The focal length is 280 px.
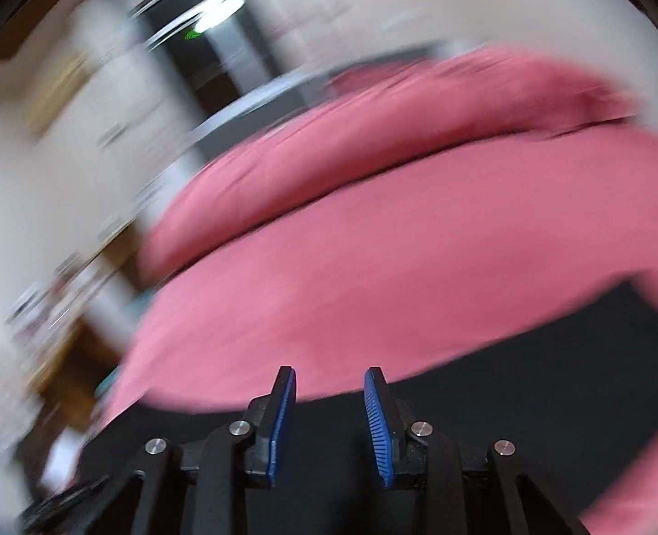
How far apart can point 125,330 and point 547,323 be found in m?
1.89

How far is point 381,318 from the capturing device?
0.35m

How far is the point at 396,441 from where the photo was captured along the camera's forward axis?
6.9 centimetres

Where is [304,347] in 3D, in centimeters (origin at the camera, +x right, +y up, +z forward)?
(-3.3, -10.7, 36.6)

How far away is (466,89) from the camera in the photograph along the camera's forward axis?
0.62 metres

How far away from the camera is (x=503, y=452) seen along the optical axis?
0.06m

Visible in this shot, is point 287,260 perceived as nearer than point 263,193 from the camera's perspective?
Yes

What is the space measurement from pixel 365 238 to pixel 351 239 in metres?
0.03

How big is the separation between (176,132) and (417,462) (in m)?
2.07

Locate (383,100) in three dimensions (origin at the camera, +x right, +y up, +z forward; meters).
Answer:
(0.151, 0.479, 0.690)

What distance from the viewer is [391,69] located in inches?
59.43

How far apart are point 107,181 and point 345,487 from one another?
2.47 meters

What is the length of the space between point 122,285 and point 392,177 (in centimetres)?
214.2

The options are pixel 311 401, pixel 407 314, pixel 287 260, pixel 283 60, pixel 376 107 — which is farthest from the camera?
pixel 283 60

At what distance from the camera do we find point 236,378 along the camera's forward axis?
0.38 meters

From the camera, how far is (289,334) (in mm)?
401

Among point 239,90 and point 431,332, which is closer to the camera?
point 431,332

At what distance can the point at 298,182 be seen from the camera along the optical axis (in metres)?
0.73

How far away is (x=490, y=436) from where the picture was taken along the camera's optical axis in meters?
0.18

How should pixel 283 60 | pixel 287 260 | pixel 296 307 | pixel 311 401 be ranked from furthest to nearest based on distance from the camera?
1. pixel 283 60
2. pixel 287 260
3. pixel 296 307
4. pixel 311 401

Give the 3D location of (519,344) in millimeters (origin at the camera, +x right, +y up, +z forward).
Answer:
(195, -73, 232)

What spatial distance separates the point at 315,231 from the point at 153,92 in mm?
1808

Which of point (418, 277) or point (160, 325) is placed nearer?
point (418, 277)
